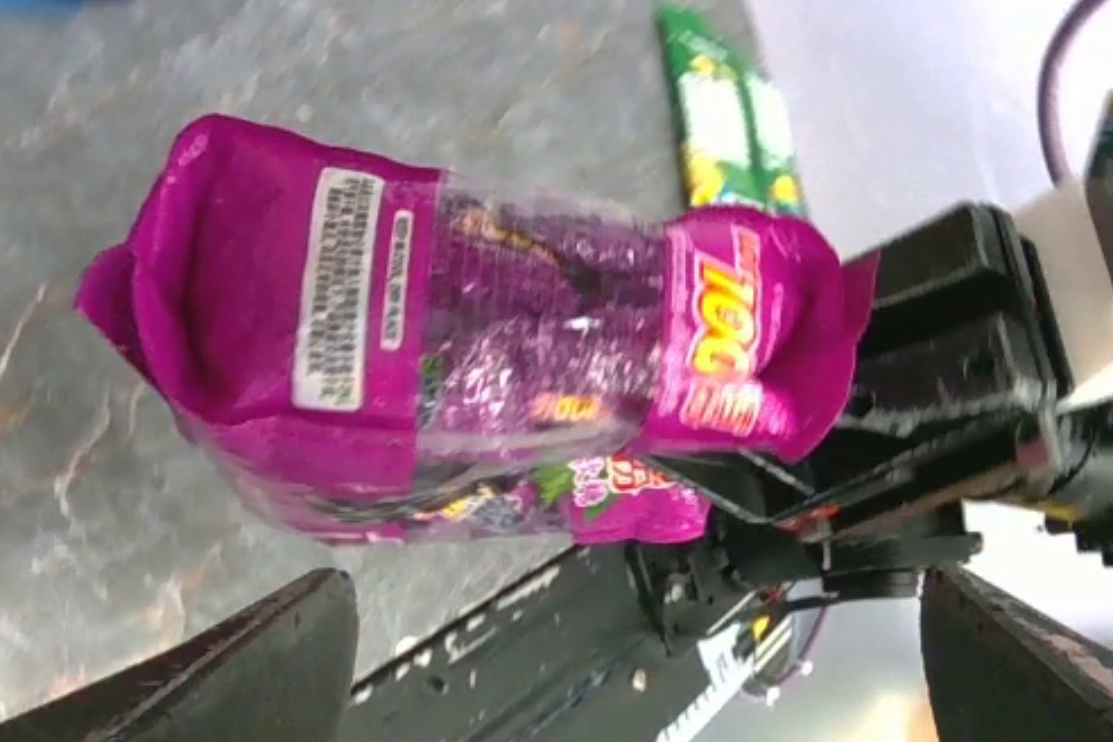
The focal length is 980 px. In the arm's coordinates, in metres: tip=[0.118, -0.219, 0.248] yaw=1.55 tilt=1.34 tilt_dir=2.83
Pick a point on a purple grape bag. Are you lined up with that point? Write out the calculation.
Purple grape bag: at (428, 351)
Going straight down, the gripper lands at: (18, 692)
Offset right in the image ≈ -0.003 m
Offset up in the image ≈ 0.054 m
Image right, in the arm's axes = (cos(yaw), sin(yaw)) = (cos(1.55), sin(1.55)) = (0.021, 1.000)
Image up, in the arm's axes = (-sin(yaw), cos(yaw)) = (-1.000, 0.021)
Move = offset right × image right + offset up × image up = -0.003 × (0.021, 1.000) + 0.054 × (-1.000, 0.021) = (-0.054, -0.002) m
New position = tip + move = (0.118, -0.219) + (-0.054, -0.002) = (0.064, -0.221) m
Distance to move = √((-0.054)² + (-0.002)²) = 0.054 m
Lined up (within 0.02 m)? 0.054 ≥ 0.02, so no
